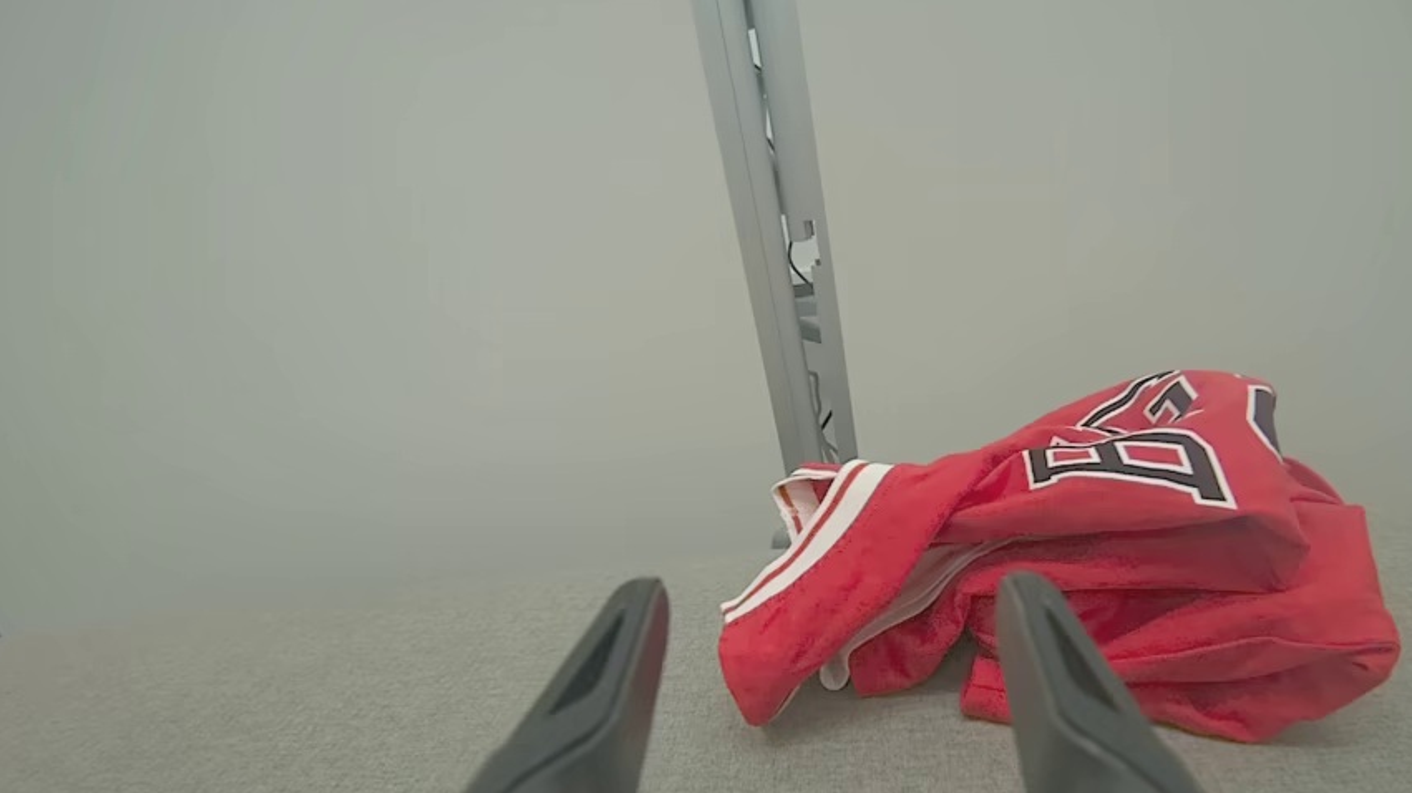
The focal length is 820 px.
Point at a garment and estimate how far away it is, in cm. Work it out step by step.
Location: (1105, 561)
Endpoints: (792, 541), (1374, 561)
Apparent size = √((1374 - 792)² + (561 - 541)²) = 582 px
Physical size ≈ 18.6 cm
Distance from the camera = focal length × physical size / apparent size = 820 × 18.6 / 582 = 26.2 cm
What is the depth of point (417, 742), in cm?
33.0
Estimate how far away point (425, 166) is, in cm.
64.9
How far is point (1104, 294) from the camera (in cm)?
65.4
